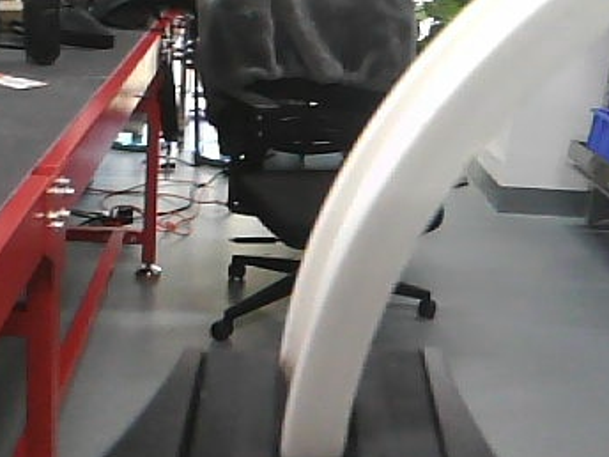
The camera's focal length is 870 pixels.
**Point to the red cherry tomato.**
No red cherry tomato in view.

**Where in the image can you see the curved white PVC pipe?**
(493, 39)

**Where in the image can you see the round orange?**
Not in the image.

